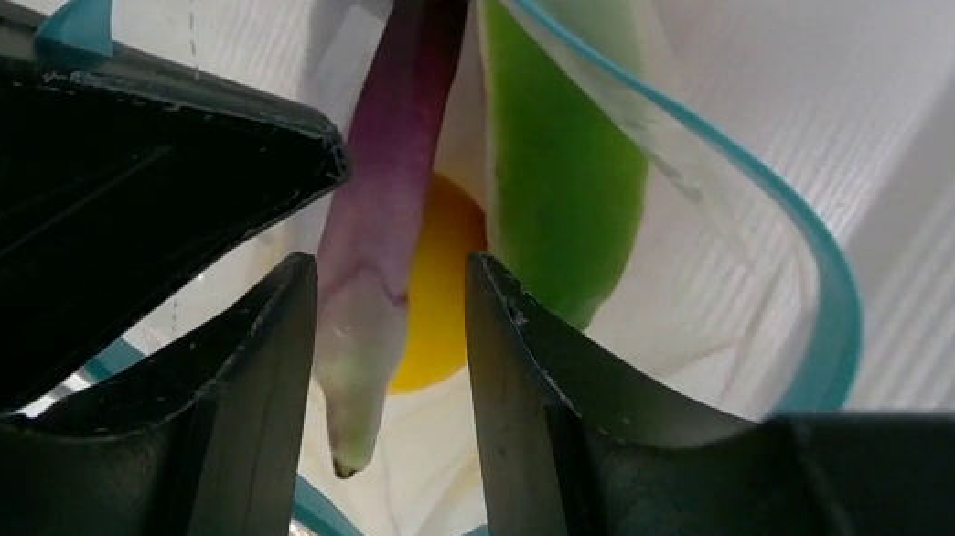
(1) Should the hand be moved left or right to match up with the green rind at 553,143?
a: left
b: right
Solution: b: right
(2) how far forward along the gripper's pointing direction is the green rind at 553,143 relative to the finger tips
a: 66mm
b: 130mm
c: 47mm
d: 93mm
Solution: a: 66mm
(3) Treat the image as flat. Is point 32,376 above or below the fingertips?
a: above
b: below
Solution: b: below
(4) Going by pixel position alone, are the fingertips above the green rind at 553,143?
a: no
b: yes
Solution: a: no
